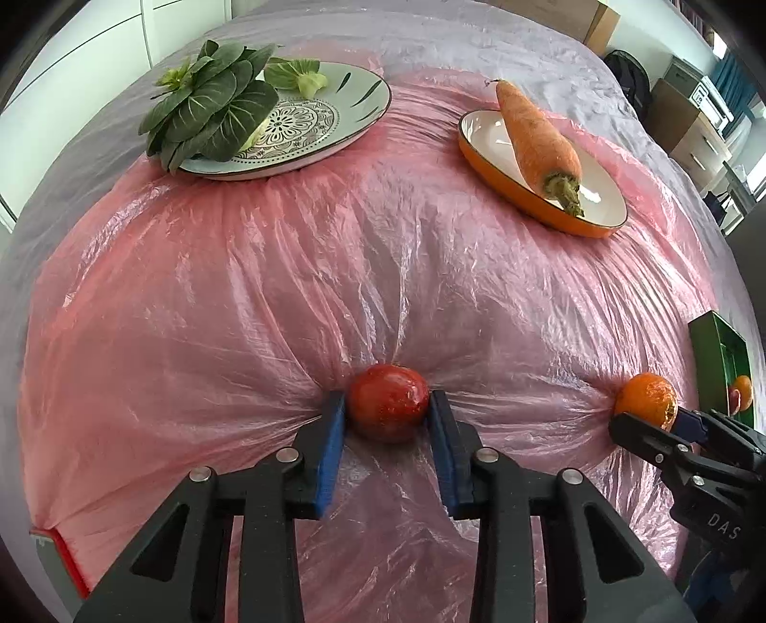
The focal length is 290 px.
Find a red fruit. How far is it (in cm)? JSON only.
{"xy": [387, 398], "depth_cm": 10.5}
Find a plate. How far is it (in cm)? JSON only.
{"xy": [304, 131], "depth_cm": 20.1}
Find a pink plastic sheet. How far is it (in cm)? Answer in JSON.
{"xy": [197, 314], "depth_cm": 11.1}
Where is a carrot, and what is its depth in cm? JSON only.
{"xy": [549, 163], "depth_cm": 16.0}
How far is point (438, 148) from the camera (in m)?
0.20
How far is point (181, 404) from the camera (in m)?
0.10
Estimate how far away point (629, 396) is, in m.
0.12
